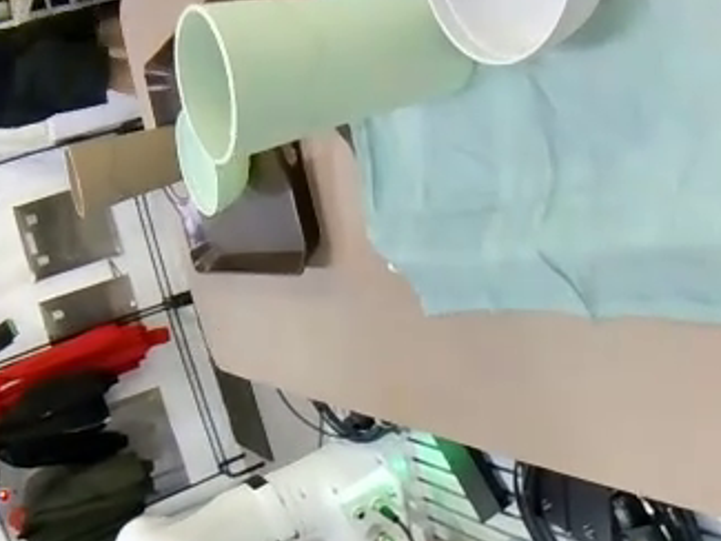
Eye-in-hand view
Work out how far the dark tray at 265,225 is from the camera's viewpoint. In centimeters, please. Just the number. 86.6
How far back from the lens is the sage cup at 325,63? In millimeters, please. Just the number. 418
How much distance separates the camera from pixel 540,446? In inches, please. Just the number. 21.3
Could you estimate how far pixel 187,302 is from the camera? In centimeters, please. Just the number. 444.3
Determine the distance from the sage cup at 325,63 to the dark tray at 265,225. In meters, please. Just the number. 0.459
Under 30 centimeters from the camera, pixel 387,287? No.
